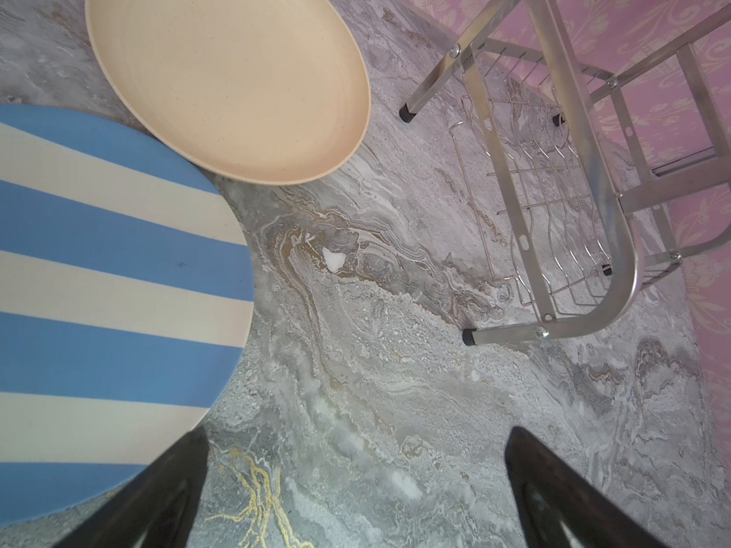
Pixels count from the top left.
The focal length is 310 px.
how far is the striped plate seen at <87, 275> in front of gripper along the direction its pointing 98 mm
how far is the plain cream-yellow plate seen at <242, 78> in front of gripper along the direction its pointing 227 mm
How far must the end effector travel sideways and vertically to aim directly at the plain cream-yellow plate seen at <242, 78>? 89 mm to the left, then 104 mm up
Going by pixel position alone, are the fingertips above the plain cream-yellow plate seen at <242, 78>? no
